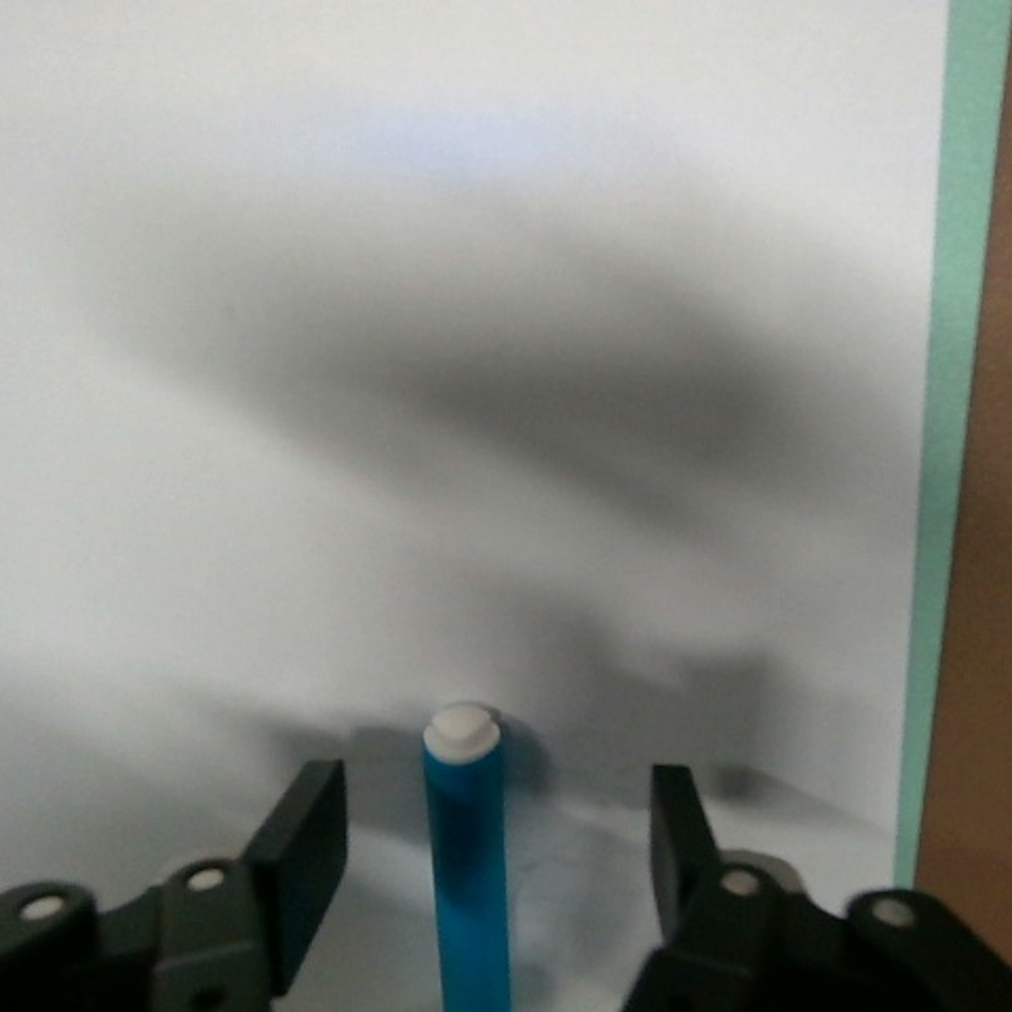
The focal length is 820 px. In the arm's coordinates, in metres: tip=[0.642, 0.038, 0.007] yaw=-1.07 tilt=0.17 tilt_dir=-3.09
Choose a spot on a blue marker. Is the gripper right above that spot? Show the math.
Blue marker: pixel (469, 888)
Going straight down, the gripper lands at: (504, 806)
Error right in the picture ≈ -0.007 m
Error up in the picture ≈ -0.015 m
Picture right, in the arm's axes = (cos(yaw), sin(yaw)) = (cos(-1.07), sin(-1.07)) = (0.480, -0.877)
Picture up, in the arm's axes = (-sin(yaw), cos(yaw)) = (0.877, 0.480)
Move = error right · picture right + error up · picture up = -0.007 · (0.480, -0.877) + (-0.015) · (0.877, 0.480) = (-0.017, -0.001) m
New position = tip + move = (0.642, 0.038) + (-0.017, -0.001) = (0.625, 0.037) m
Length of the move = √((-0.017)² + (-0.001)²) = 0.017 m
Lined up (within 0.02 m)? 0.017 < 0.02, so yes
